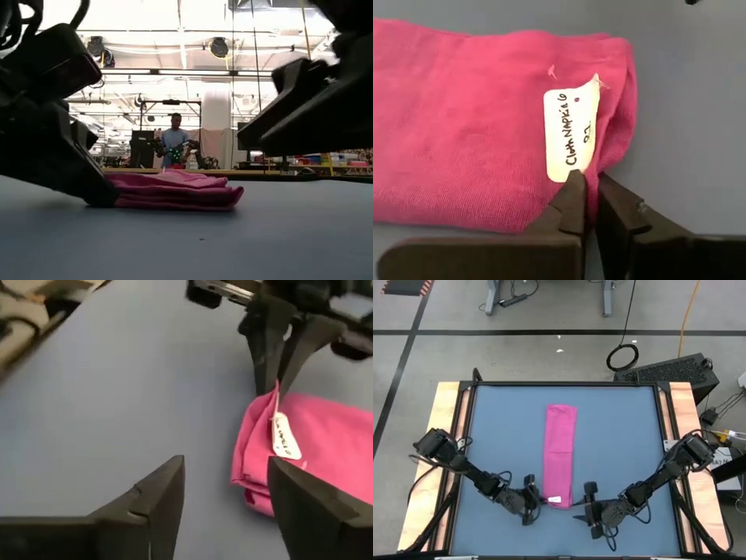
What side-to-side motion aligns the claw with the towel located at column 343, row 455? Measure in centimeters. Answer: right by 9.4
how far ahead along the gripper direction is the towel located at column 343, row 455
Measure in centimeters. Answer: 7.0
